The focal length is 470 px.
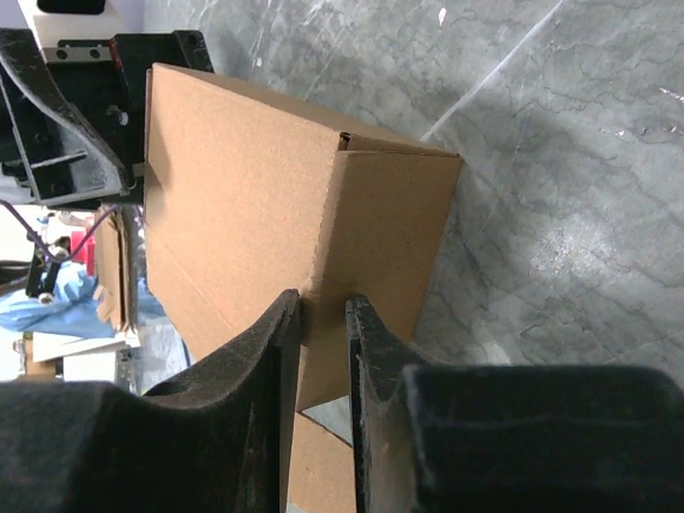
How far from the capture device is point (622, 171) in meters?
0.111

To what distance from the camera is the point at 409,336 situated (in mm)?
180

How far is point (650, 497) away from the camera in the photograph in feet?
0.109

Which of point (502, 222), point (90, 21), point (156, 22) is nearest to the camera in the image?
point (502, 222)

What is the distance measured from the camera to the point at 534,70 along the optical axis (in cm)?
13.0

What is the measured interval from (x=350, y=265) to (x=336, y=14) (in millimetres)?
142

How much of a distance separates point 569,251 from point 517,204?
2.2cm

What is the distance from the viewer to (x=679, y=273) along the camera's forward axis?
0.101 metres

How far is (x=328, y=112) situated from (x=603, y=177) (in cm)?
11.3

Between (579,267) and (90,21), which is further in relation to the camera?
(90,21)

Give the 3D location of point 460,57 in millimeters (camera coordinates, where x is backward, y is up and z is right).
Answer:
(-154, 67, 40)

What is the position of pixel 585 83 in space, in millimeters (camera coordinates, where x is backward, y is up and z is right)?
(-117, 45, 63)

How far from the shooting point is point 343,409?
0.226 metres

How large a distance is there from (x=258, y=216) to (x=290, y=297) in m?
0.040

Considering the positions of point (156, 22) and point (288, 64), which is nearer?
point (288, 64)

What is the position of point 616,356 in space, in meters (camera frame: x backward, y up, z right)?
(-0.114, -0.025, 0.068)

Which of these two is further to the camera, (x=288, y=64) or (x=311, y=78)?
(x=288, y=64)

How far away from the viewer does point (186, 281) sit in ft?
0.770

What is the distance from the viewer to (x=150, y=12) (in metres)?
0.657

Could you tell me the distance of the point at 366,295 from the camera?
0.508ft

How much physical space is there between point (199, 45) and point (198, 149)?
16.4cm

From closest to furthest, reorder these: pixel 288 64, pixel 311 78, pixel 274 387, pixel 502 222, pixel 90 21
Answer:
pixel 274 387, pixel 502 222, pixel 311 78, pixel 288 64, pixel 90 21
